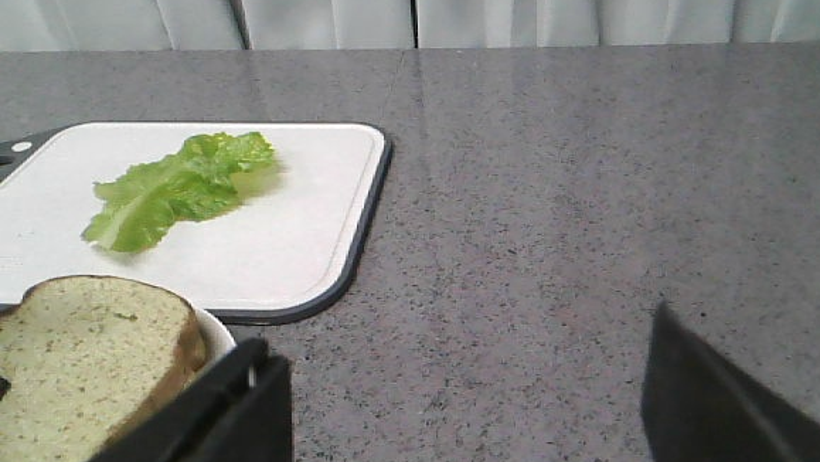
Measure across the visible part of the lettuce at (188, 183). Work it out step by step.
Actual size ≈ 14.6 cm
Opposite edges: (83, 235), (269, 144)
Size in the image = √((269 − 83)² + (235 − 144)²) = 207 px
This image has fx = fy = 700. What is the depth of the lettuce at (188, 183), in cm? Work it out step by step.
Depth = focal length × actual size ÷ size in the image = 700 × 14.6 ÷ 207 = 49.4 cm
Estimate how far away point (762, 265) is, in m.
0.450
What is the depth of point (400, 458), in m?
0.346
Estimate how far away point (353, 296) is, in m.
0.445
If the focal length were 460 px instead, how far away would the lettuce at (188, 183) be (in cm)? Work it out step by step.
Depth = focal length × actual size ÷ size in the image = 460 × 14.6 ÷ 207 = 32.4 cm
